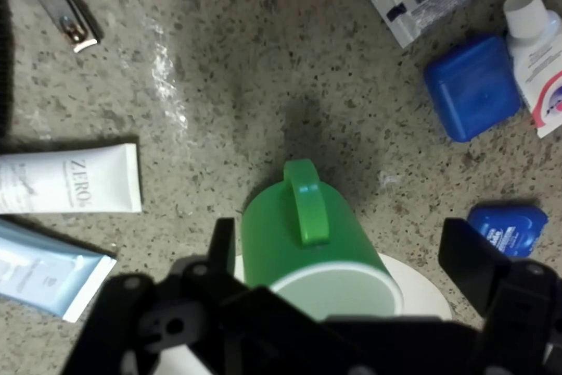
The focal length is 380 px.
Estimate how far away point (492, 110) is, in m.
0.21
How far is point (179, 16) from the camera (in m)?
0.18
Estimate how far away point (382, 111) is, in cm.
22.2
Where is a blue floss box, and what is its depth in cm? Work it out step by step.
Location: (508, 226)
Opposite edges: (473, 206), (536, 239)
Span in the image = √((536 − 473)² + (239 − 206)²) = 71 px
Physical span ≈ 4.9 cm
Distance from the camera = focal length × physical span ÷ span in the image = 380 × 4.9 ÷ 71 = 26.2 cm
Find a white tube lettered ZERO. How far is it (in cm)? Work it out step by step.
Location: (59, 183)
Opposite edges: (34, 152), (35, 213)
Span in the image = √((35 − 34)² + (213 − 152)²) = 61 px
Physical span ≈ 3.2 cm
Distance from the camera = focal length × physical span ÷ span in the image = 380 × 3.2 ÷ 61 = 19.9 cm
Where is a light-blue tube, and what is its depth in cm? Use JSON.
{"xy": [17, 265], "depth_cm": 22.4}
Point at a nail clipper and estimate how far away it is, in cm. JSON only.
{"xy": [71, 26], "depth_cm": 17.0}
